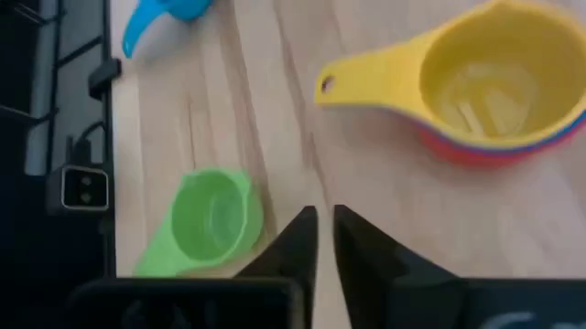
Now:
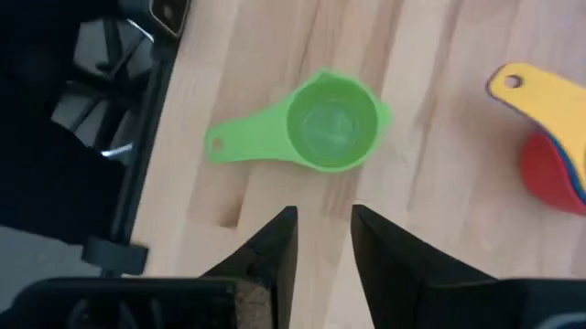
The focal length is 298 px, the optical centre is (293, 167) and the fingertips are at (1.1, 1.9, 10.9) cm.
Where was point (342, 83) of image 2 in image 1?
[206, 176]
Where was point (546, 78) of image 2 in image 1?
[350, 63]
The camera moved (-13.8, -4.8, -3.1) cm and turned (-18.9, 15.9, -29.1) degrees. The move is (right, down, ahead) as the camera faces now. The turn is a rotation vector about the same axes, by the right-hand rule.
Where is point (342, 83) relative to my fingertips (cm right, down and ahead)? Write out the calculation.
In image 1: (206, 176)
Lens distortion: small
Without the rotation = (206, 176) rotated by (18.9, -15.9, 29.1) degrees = (134, -5)
Parallax in x = 134 - 342 = -208 px
Pixels from centre = 134 - 293 = -159 px
Depth = (focal length × move right - pixels from centre × move ahead) / parallax = (298 × (-13.8) - (-159) × (-3.1)) / (-208) = (-4112.4 - 492.9) / (-208) = -4605.3 / (-208) = 22.1 cm
Right of the camera = (x - centre x) × depth / focal length = (342 - 293) × 22.1 / 298 = 3.6 cm
Down from the camera = (y - centre y) × depth / focal length = (83 - 167) × 22.1 / 298 = -6.2 cm
Offset = (right, down, depth) - fingertips = (3.6, -6.2, 22.1) - (1.1, 1.9, 10.9) = (2.5, -8.1, 11.2) cm
Would the fingertips close on that exact spot? no
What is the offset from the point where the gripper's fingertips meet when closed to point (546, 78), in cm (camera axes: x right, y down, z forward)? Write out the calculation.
In image 1: (350, 63)
Lens distortion: small
Without the rotation = (350, 63) rotated by (18.9, -15.9, 29.1) degrees = (348, -27)
Parallax in x = 348 - 546 = -198 px
Pixels from centre = 348 - 293 = 55 px
Depth = (focal length × move right - pixels from centre × move ahead) / parallax = (298 × (-13.8) - 55 × (-3.1)) / (-198) = (-4112.4 - (-170.5)) / (-198) = -3941.9 / (-198) = 19.9 cm
Right of the camera ≈ 17.1 cm
Down from the camera ≈ -6.1 cm
Offset = (right, down, depth) - fingertips = (17.1, -6.1, 19.9) - (1.1, 1.9, 10.9) = (16.0, -8.0, 9.0) cm
Would the fingertips close on that exact spot? no
